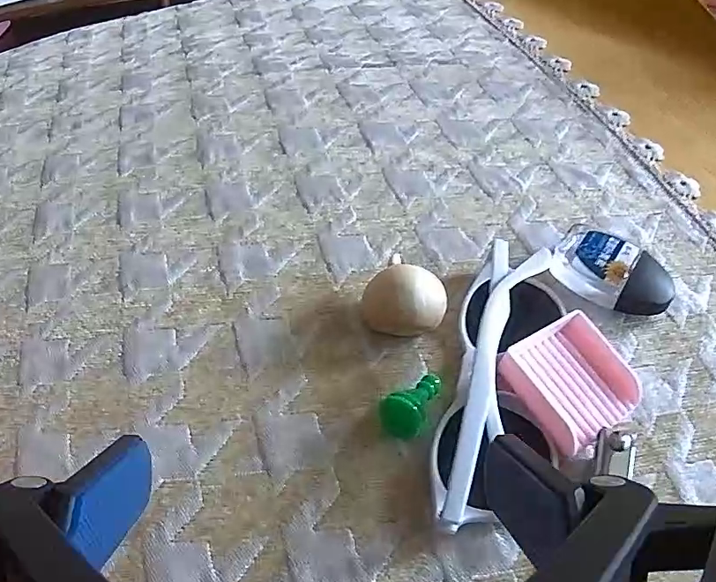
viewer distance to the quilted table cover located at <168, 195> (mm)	311
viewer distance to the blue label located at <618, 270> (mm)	256
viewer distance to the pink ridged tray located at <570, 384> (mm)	220
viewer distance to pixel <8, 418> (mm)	218
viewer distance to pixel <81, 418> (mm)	220
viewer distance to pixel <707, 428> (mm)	221
